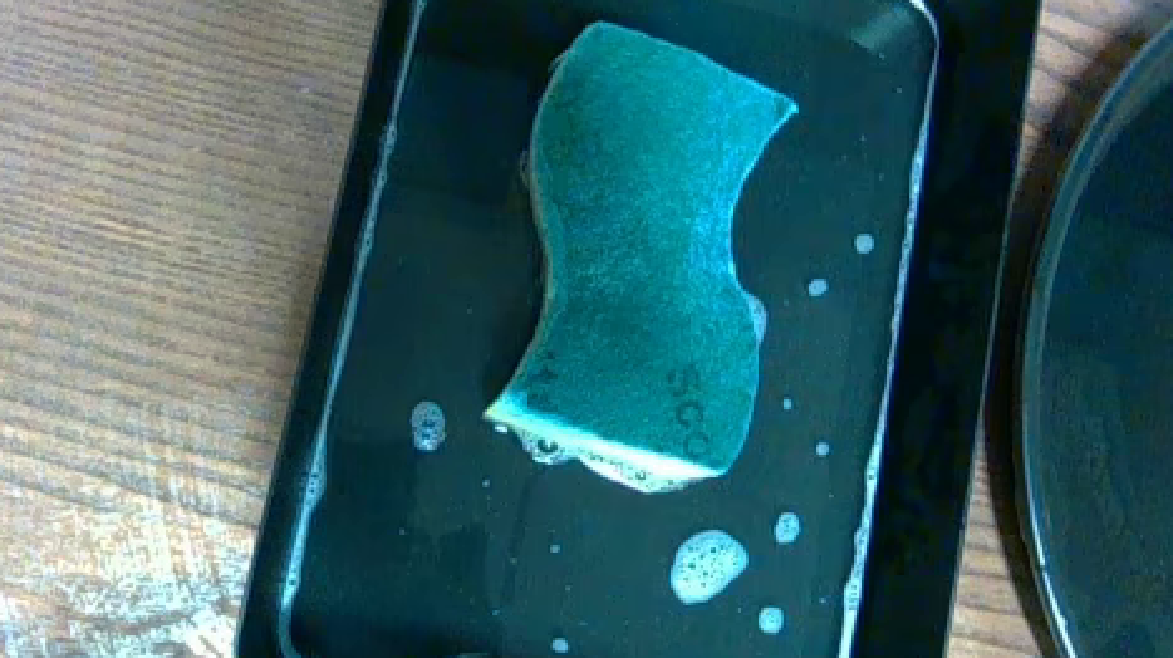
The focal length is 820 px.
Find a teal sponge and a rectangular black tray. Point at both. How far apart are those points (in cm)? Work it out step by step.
Teal sponge: at (646, 262), depth ≈ 22.3 cm
Rectangular black tray: at (340, 478), depth ≈ 23.3 cm
Difference across the image ≈ 10.4 cm
Depth difference = 23.3 - 22.3 = 1.0 cm
Straight-line distance = sqrt(difference across the image^2 + depth difference^2) = sqrt(10.4^2 + 1.0^2) = 10.4 cm
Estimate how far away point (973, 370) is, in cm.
23.1
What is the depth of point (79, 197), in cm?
23.1
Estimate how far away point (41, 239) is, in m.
0.228
